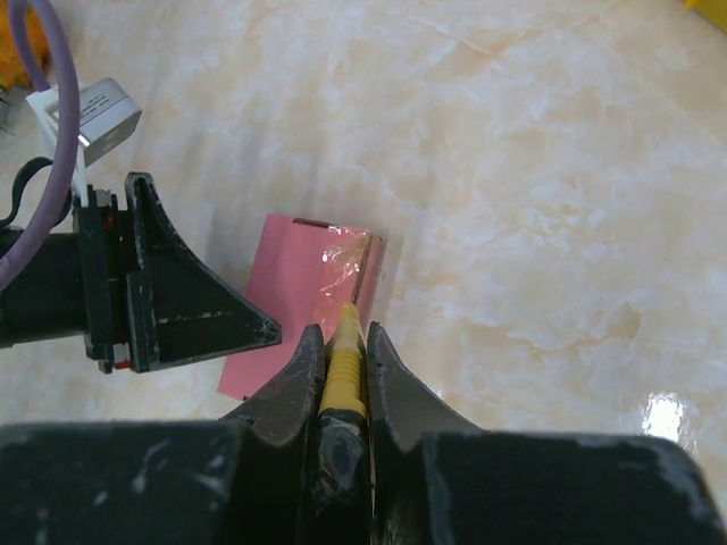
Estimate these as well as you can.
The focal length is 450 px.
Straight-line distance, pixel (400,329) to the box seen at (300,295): 6.9 centimetres.
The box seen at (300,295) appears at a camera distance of 29.1 centimetres.
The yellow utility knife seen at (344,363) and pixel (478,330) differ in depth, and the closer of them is the yellow utility knife seen at (344,363).
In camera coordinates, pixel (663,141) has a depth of 26.5 centimetres.
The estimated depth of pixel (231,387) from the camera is 29.6 centimetres.
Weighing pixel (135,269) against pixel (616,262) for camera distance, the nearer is pixel (135,269).
